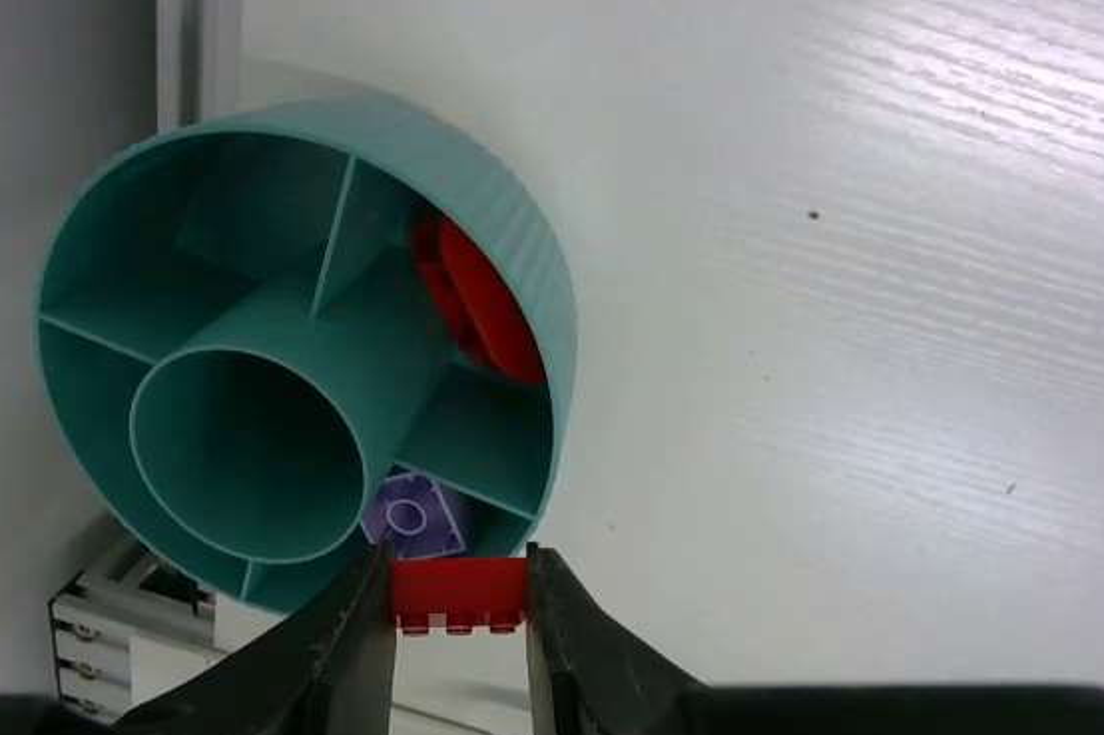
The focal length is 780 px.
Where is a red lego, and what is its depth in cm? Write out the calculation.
Pixel: (461, 600)
Endpoints: (459, 557), (460, 633)
Size in pixels = √((460 - 459)² + (633 - 557)²) = 76 px
True size ≈ 1.3 cm
Depth = focal length · true size / size in pixels = 780 · 1.3 / 76 = 13.3 cm
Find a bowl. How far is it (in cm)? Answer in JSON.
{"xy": [521, 283], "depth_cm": 18.1}
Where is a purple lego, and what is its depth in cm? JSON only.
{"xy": [407, 510], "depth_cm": 24.4}
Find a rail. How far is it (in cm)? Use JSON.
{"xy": [196, 66], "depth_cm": 29.8}
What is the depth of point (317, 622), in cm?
10.2
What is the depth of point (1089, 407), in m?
0.26
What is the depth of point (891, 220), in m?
0.25
